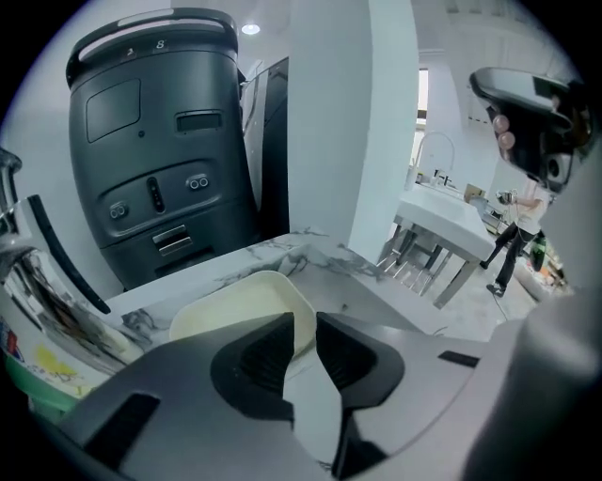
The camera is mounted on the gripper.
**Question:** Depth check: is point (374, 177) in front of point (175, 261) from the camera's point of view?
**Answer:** yes

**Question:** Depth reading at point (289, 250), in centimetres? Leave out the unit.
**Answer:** 14.8

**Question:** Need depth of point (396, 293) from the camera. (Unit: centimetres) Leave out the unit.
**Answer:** 10.0

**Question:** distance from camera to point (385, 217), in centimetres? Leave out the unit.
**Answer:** 31.0

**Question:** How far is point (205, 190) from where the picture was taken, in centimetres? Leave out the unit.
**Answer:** 33.9

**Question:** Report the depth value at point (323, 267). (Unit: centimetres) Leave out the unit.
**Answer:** 14.5

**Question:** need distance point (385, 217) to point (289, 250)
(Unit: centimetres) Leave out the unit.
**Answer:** 27.4

